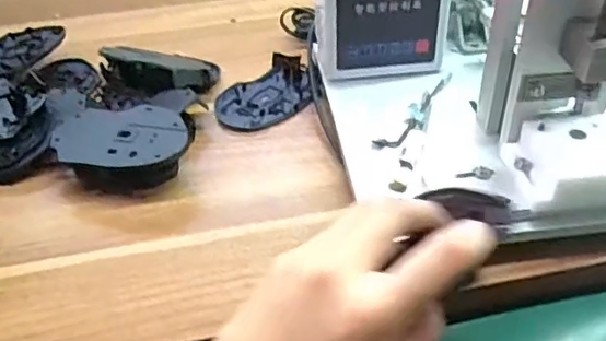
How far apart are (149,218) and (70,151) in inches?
3.27

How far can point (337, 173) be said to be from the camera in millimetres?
509

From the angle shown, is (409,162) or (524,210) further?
(409,162)

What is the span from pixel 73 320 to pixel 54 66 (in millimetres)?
326

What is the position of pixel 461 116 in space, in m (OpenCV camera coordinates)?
(0.130, -0.045, 0.523)

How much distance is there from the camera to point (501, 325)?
429 millimetres

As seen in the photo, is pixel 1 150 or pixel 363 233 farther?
pixel 1 150

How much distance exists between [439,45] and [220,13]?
29.7 centimetres

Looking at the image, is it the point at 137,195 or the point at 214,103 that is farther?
the point at 214,103

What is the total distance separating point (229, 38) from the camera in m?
0.711

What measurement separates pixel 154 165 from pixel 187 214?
4.5 centimetres

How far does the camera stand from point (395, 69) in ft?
1.886

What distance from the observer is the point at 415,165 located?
47.2 centimetres

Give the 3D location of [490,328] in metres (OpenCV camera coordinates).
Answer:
(0.126, 0.107, 0.427)

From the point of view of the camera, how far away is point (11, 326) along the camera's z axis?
407mm

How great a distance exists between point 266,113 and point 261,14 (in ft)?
0.677

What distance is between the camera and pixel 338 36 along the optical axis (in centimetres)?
54.3

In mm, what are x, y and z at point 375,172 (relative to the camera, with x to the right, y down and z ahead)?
(54, 1, 468)

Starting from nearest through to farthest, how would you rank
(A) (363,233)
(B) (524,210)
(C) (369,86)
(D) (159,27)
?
(A) (363,233) < (B) (524,210) < (C) (369,86) < (D) (159,27)

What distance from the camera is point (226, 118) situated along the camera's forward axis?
0.571 meters

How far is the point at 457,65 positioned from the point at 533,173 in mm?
186

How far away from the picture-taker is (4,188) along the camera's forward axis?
50.7cm

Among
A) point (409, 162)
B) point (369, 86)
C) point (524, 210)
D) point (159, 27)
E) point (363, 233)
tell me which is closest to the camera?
point (363, 233)
